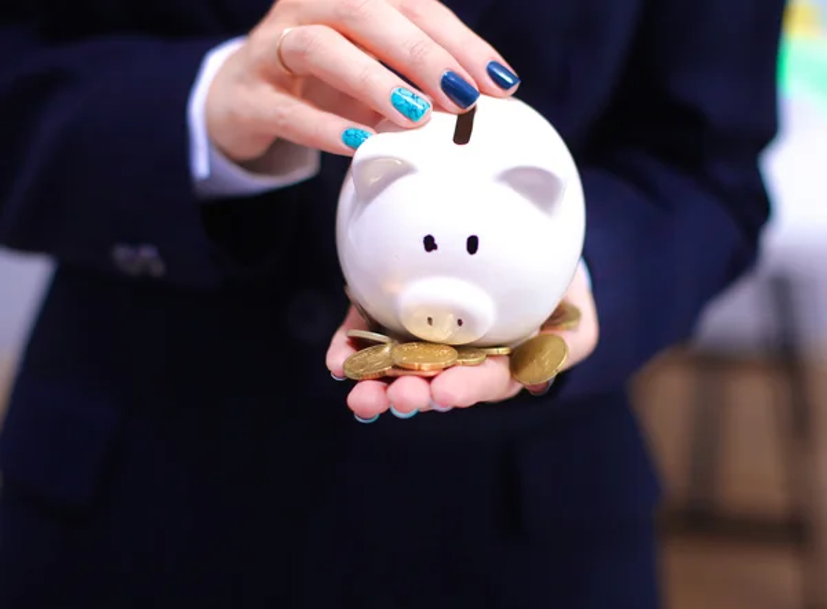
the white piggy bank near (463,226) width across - 9.5 cm.
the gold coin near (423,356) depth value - 51.7 cm.
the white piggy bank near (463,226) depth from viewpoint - 52.7 cm.
